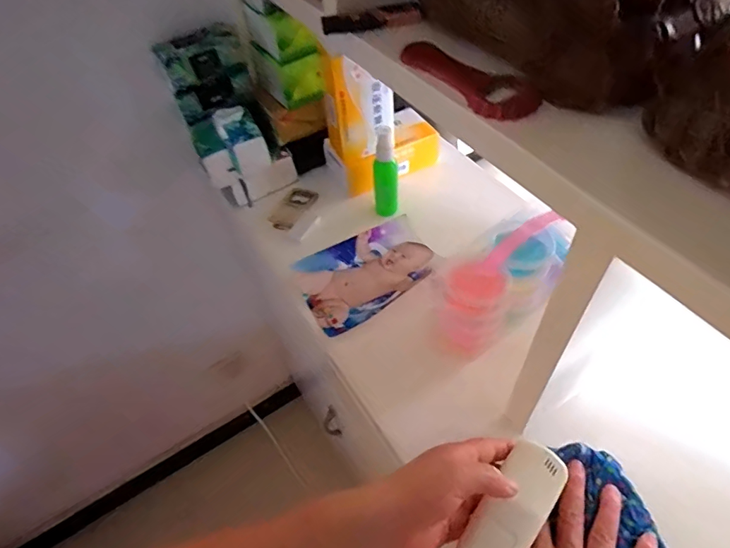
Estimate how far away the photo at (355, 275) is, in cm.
59.4
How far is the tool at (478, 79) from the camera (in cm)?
31.8
